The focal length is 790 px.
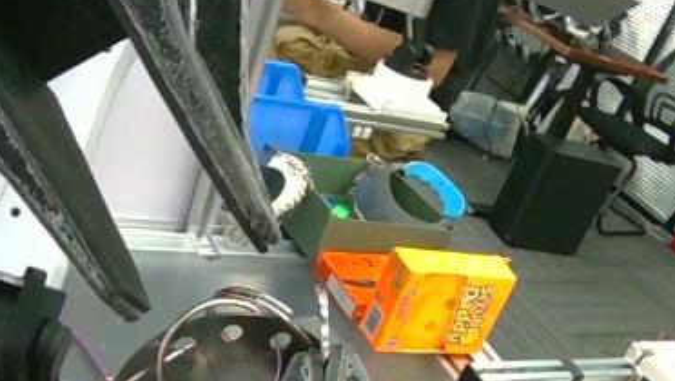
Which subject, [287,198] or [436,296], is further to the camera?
[287,198]

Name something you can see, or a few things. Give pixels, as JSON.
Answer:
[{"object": "silver rings", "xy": [218, 361]}]

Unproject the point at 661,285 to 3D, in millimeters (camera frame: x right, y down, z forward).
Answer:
(1391, 411, 3340)

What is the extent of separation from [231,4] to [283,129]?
855 mm

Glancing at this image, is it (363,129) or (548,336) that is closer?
(363,129)

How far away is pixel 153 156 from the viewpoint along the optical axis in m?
0.831

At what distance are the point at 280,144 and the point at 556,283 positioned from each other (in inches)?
85.78

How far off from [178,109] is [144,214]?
74.2cm

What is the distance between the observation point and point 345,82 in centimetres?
149.2

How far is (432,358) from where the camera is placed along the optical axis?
827mm

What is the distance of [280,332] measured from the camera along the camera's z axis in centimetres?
15.6

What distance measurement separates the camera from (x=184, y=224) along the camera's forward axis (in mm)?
883

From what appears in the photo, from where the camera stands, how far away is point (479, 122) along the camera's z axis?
4.118m

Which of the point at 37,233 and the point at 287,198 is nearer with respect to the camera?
the point at 37,233

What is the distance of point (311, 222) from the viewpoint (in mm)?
915

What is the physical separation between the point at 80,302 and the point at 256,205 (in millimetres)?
626

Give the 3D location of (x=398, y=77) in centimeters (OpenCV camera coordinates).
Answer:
(11.4, -21.0, 150.1)

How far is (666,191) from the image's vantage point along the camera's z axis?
404.9cm
